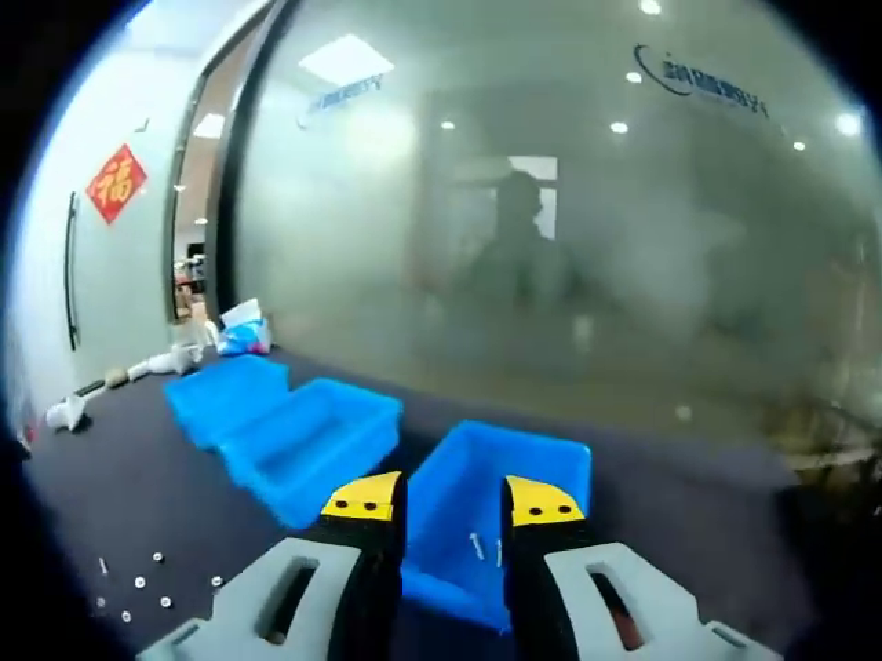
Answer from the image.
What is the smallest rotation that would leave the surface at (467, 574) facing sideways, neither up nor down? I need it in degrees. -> 89°.
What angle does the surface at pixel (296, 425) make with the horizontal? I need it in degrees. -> 74°.
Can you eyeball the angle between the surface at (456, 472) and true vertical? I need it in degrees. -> 23°.
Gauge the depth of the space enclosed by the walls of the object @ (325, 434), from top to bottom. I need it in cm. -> 5.0 centimeters.
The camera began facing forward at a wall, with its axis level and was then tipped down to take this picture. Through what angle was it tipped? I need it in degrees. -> 14°.
